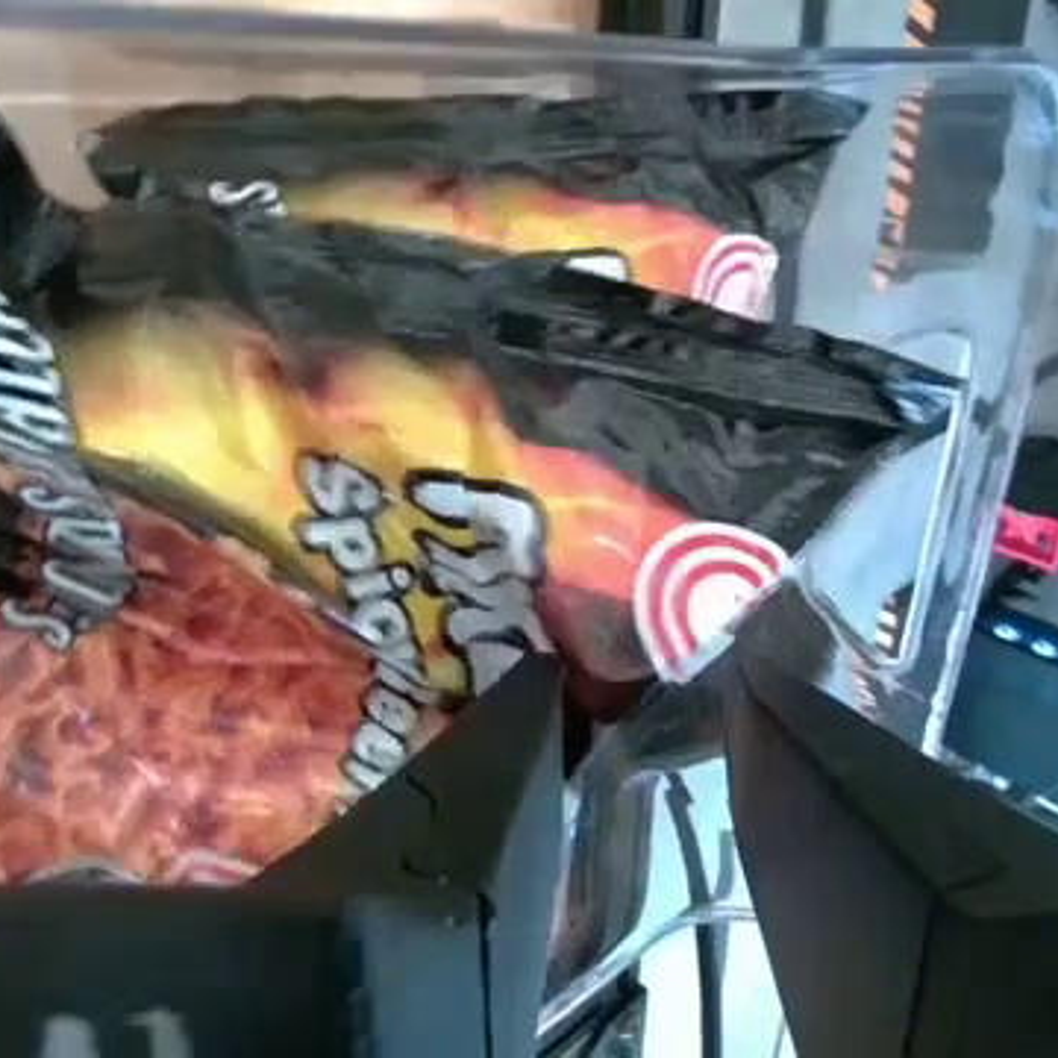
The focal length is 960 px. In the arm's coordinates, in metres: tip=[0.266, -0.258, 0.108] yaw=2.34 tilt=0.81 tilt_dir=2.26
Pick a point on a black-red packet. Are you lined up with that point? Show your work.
Black-red packet: pixel (345, 559)
Spot straight below the gripper: (164, 454)
Offset right in the image ≈ -0.020 m (measured in the arm's xy plane; from this camera angle, the point appears right of the landing spot)
Offset up in the image ≈ 0.015 m (measured in the arm's xy plane; from this camera angle, the point appears below the landing spot)
Image right, in the arm's axes = (cos(yaw), sin(yaw)) = (cos(2.34), sin(2.34)) = (-0.696, 0.718)
Image up, in the arm's axes = (-sin(yaw), cos(yaw)) = (-0.718, -0.696)
Move = offset right × image right + offset up × image up = -0.020 × (-0.696, 0.718) + 0.015 × (-0.718, -0.696) = (0.003, -0.025) m
Goal = tip + move = (0.266, -0.258) + (0.003, -0.025) = (0.269, -0.283) m
Length of the move = √(0.003² + (-0.025)²) = 0.025 m
Lined up (within 0.02 m)? 0.025 ≥ 0.02, so no
